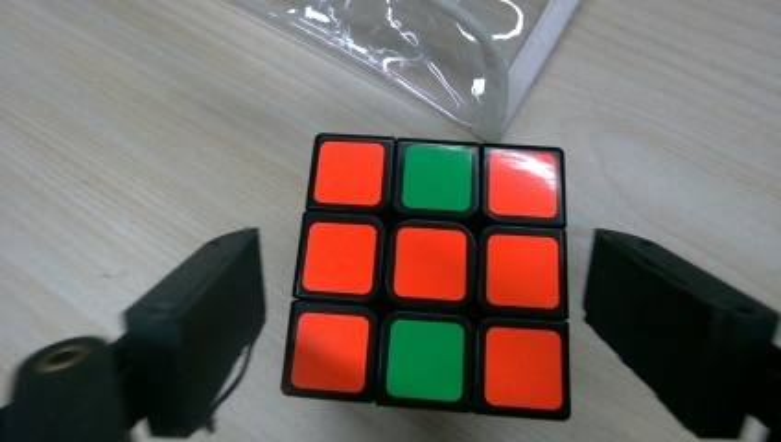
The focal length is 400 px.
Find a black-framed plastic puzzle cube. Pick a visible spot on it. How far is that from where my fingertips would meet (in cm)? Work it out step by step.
Where the fingertips would meet: at (421, 244), depth ≈ 11.2 cm
Black-framed plastic puzzle cube: at (426, 326), depth ≈ 8.0 cm
Ahead = object depth - fingertip depth = 8.0 - 11.2 = -3.2 cm
Right of the fingertips ≈ -0.2 cm
Down from the fingertips ≈ 1.5 cm
Straight-line distance = sqrt(ahead^2 + right^2 + down^2) = sqrt((-3.2)^2 + (-0.2)^2 + 1.5^2) = 3.5 cm
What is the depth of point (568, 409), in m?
0.07
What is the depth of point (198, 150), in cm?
15.3
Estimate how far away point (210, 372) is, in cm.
6.8
